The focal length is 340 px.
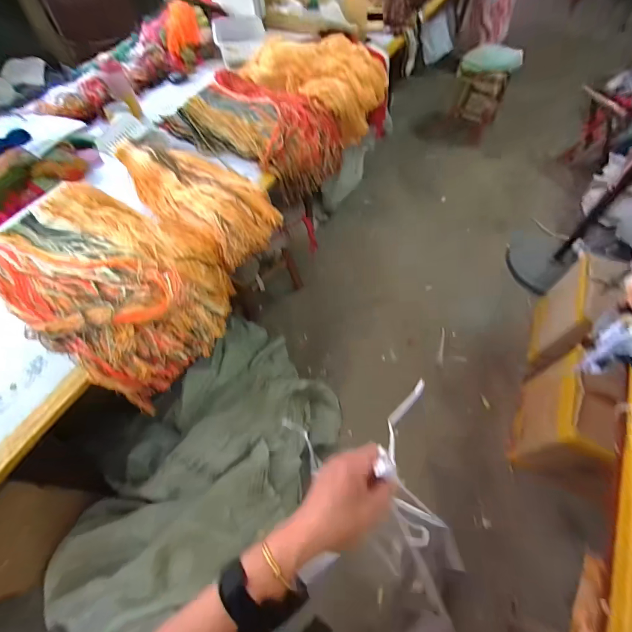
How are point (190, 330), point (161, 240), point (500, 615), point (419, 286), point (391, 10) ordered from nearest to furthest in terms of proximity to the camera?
point (190, 330)
point (161, 240)
point (500, 615)
point (419, 286)
point (391, 10)

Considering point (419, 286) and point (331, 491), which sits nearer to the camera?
point (331, 491)

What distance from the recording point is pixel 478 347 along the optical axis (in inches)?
57.34

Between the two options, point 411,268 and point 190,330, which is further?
point 411,268

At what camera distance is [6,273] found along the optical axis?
2.400 ft

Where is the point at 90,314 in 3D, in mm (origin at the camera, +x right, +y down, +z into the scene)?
(-451, -3, 683)

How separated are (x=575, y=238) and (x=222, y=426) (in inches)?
71.11

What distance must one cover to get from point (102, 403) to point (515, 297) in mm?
1665

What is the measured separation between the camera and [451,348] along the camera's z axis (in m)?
1.488

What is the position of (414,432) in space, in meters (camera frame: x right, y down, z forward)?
(0.353, 0.421, 1.227)

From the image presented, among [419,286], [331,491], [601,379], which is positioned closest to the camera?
[331,491]

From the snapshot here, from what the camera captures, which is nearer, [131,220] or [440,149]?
[131,220]

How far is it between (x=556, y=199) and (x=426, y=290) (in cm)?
130.5

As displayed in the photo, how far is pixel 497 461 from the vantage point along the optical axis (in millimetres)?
1243

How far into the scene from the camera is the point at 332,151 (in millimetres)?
1146

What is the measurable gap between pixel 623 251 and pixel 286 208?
1567 millimetres

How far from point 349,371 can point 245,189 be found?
2.843ft

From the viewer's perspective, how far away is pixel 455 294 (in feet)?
5.024

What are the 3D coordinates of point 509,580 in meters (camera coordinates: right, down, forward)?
(0.619, 0.846, 1.089)

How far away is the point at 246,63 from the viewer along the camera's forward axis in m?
1.383

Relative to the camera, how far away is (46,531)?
93.3cm

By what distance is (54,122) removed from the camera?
1142 mm

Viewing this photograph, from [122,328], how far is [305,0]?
5.886 feet
